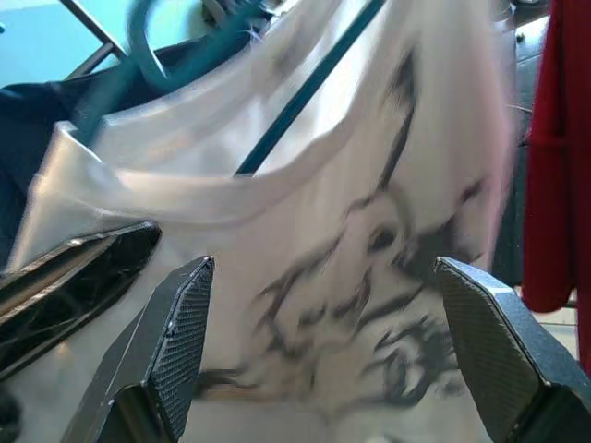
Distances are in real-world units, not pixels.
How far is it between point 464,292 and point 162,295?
0.249 feet

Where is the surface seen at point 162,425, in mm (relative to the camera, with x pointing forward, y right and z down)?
(70, -26, 40)

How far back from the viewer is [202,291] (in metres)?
0.10

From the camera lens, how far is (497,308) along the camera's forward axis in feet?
0.26

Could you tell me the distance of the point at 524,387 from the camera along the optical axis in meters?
0.07

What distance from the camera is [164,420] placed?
0.07m

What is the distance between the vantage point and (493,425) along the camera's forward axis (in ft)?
0.27

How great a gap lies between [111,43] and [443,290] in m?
0.50

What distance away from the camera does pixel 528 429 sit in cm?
7.1

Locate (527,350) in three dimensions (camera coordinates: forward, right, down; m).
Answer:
(0.071, 0.044, 0.026)

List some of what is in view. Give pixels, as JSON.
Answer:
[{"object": "teal hanger", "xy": [306, 92]}]

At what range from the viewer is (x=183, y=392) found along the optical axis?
80 millimetres

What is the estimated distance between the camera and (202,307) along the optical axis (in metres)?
0.10
